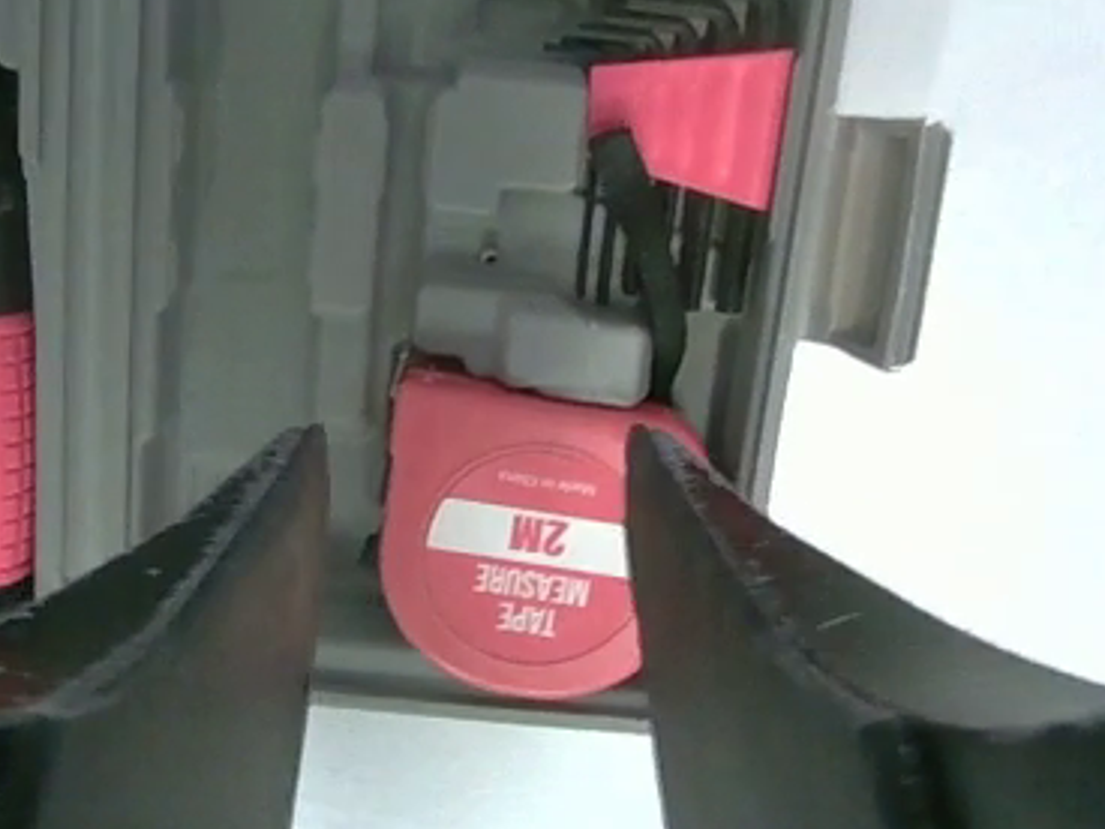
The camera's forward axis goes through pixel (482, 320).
Find the red tape measure in the camera frame (x right, y down, z forward) and report its coordinates in millimetres.
Answer:
(10, 45, 218)
Tell me the coordinates of the latch in the camera's frame of reference, where the axes are x right, y down, z forward, in millimetres.
Answer:
(69, -15, 197)
